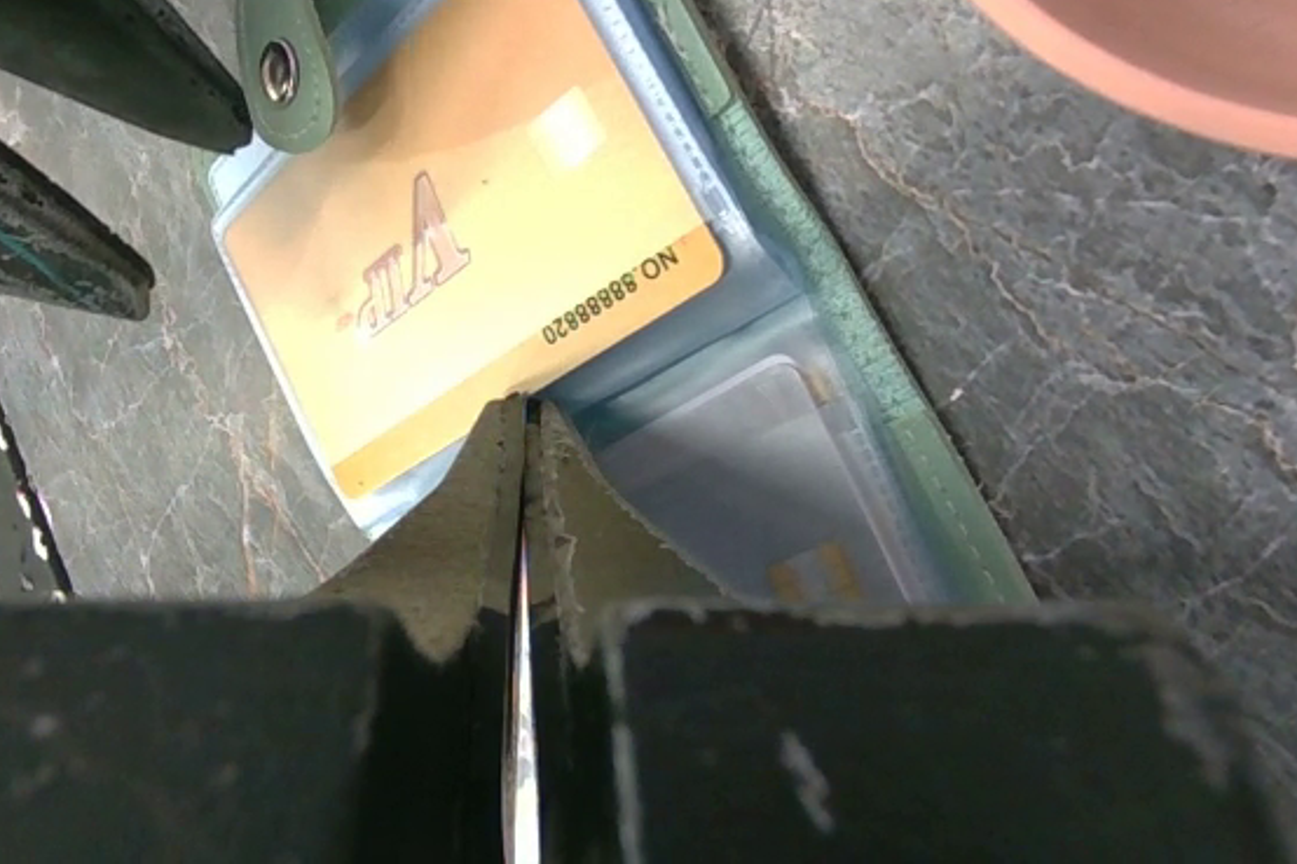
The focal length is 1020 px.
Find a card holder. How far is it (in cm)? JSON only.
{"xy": [771, 347], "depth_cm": 12.5}
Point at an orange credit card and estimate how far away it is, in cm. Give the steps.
Location: (476, 242)
Edges: (363, 84), (545, 385)
Apparent size = sqrt((545 - 363)**2 + (385 - 84)**2) = 352 px
Actual size ~ 5.4 cm
Distance = focal length * actual size / apparent size = 1020 * 5.4 / 352 = 15.6 cm
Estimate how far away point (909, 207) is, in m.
0.119
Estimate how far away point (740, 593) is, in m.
0.130
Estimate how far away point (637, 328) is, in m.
0.132
